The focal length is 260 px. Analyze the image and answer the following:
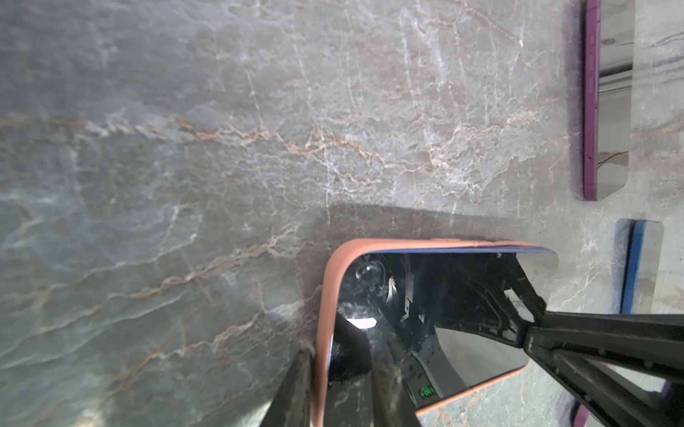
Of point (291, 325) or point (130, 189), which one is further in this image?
point (291, 325)

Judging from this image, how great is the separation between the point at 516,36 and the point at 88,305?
0.22 meters

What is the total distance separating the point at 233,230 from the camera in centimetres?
8.3

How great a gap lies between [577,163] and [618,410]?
0.508 feet

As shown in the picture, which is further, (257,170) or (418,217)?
(418,217)

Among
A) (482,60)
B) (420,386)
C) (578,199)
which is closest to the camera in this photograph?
(420,386)

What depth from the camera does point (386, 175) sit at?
11.1 centimetres

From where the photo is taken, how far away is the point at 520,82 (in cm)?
15.7

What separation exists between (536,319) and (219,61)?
0.657ft

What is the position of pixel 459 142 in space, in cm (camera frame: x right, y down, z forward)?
(6.0, -3.4, 13.3)

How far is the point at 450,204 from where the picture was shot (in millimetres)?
133

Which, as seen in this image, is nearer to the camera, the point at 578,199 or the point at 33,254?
the point at 33,254

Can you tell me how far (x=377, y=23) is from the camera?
4.10 inches

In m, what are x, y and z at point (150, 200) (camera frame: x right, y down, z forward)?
(-0.053, -0.003, 0.071)

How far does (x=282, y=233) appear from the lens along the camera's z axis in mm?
90

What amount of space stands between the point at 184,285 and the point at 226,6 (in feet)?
0.26

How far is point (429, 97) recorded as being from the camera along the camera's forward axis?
0.12 m

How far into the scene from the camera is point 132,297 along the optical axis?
0.07 metres

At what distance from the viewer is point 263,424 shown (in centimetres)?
6.2

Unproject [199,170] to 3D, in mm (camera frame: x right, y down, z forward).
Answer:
(-42, -12, 77)

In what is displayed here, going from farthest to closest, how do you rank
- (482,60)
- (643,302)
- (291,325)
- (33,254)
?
(643,302)
(482,60)
(291,325)
(33,254)

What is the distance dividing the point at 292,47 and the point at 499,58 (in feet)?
0.40

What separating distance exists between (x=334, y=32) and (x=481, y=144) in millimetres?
95
